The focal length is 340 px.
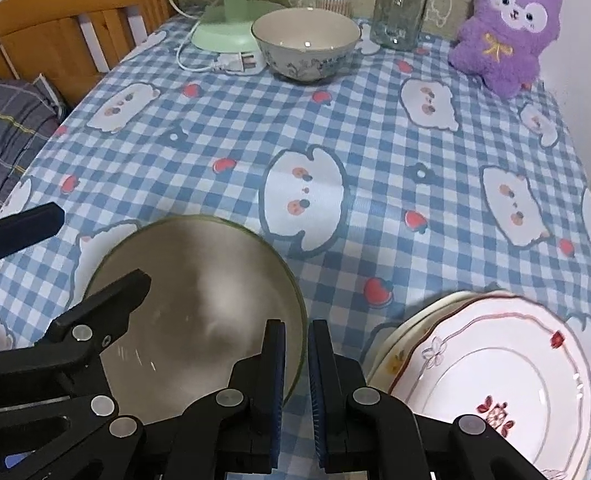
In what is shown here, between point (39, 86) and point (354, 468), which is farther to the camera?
point (39, 86)

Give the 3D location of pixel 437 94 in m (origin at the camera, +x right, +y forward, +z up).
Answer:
(0.187, 0.392, 0.193)

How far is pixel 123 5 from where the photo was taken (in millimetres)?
513

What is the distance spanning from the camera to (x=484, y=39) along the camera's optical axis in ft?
1.21

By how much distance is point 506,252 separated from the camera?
0.28 m

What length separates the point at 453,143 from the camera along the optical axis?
1.151 feet

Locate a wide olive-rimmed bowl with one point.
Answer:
(197, 285)

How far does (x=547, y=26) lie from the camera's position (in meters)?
0.31

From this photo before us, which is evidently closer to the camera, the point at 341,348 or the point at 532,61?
the point at 341,348

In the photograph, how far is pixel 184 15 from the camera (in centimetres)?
50.8

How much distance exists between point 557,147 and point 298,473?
0.49 meters

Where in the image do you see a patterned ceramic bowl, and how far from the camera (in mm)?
(305,42), 385 mm

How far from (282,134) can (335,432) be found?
0.32 metres

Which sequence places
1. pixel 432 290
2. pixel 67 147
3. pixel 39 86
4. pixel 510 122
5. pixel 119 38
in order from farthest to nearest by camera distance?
pixel 39 86 → pixel 119 38 → pixel 510 122 → pixel 67 147 → pixel 432 290

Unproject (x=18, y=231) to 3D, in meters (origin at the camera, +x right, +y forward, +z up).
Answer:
(-0.129, 0.120, 0.004)

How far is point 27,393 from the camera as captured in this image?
7.3 cm

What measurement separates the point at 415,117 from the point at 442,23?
26.6cm

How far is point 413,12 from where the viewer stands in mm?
377

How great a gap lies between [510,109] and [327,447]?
500mm
